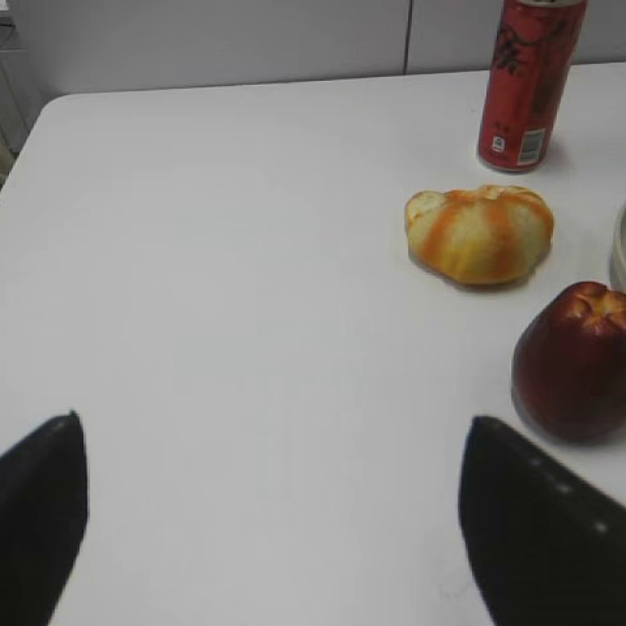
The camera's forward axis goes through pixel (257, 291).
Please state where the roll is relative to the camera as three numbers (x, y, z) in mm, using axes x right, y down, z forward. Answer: (148, -38, 424)
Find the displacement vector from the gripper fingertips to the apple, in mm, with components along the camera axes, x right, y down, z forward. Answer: (162, 4, 208)
